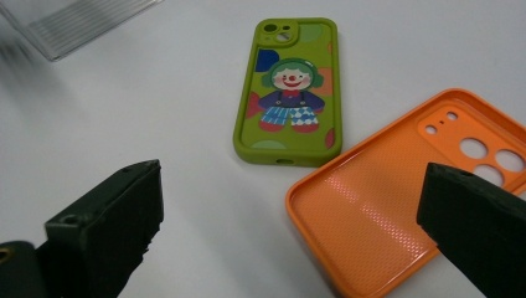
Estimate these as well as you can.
Tell me the width of the green case @ (287, 132) in the real world. No need to be exact.

7 cm

How far away does the green case @ (287, 132) sit from the point where this was shot? No need to be exact.

19 cm

